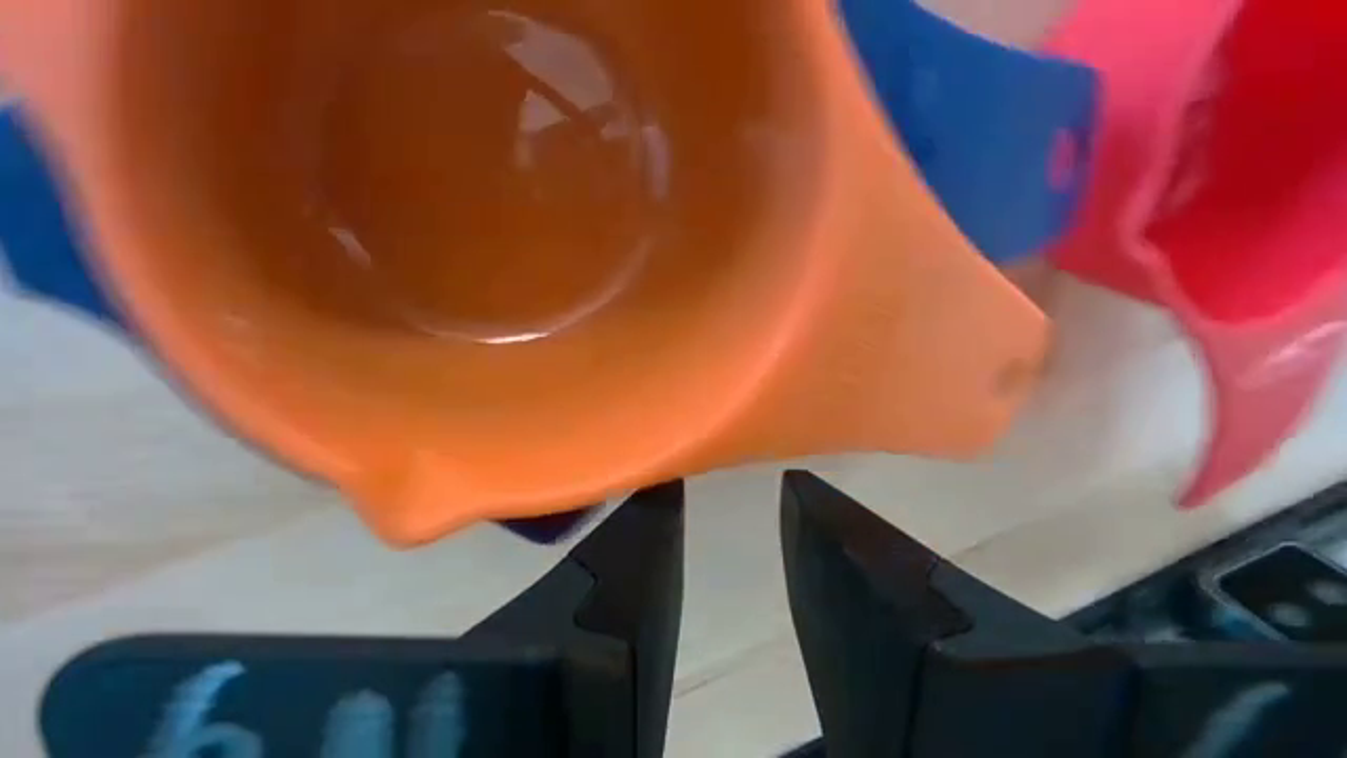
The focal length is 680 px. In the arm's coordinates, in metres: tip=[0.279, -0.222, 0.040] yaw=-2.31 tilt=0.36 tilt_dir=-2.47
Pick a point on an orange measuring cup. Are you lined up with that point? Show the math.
Orange measuring cup: at (531, 249)
Spot straight below the gripper: (646, 388)
Offset right in the image ≈ -0.025 m
Offset up in the image ≈ 0.036 m
Image right, in the arm's axes = (cos(yaw), sin(yaw)) = (cos(-2.31), sin(-2.31)) = (-0.674, -0.739)
Image up, in the arm's axes = (-sin(yaw), cos(yaw)) = (0.739, -0.674)
Move = offset right * image right + offset up * image up = -0.025 * (-0.674, -0.739) + 0.036 * (0.739, -0.674) = (0.043, -0.006) m
Goal = tip + move = (0.279, -0.222) + (0.043, -0.006) = (0.322, -0.228) m
Length of the move = sqrt(0.043^2 + (-0.006)^2) = 0.043 m
Lined up (within 0.02 m)? 0.043 >= 0.02, so no
